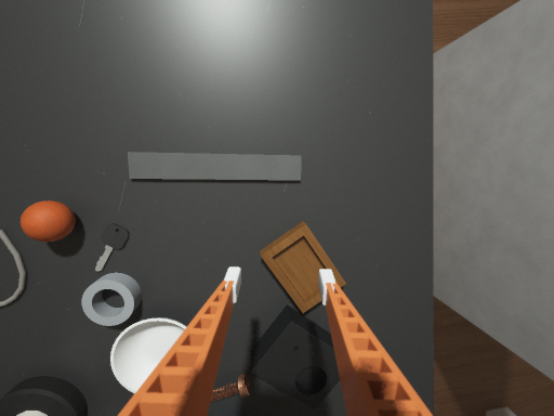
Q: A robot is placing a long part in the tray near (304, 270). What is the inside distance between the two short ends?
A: 68 mm
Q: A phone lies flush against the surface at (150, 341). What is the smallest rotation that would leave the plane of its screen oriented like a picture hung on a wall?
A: 90°
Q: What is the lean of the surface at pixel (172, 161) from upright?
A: 90°
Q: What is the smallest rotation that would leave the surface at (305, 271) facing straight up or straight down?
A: 0°
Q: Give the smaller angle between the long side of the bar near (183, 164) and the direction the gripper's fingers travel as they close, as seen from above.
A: 0°
